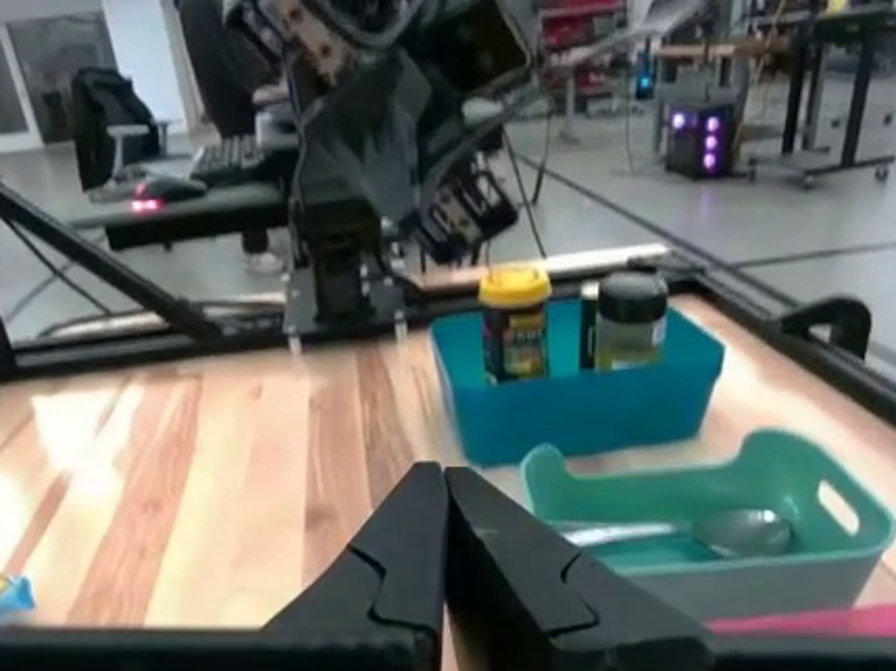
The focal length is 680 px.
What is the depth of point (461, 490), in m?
0.095
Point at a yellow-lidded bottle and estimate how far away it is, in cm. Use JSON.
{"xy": [513, 288], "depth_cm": 46.4}
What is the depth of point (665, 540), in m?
0.374
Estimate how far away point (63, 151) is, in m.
4.568
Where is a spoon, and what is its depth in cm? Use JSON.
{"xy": [744, 532], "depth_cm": 34.8}
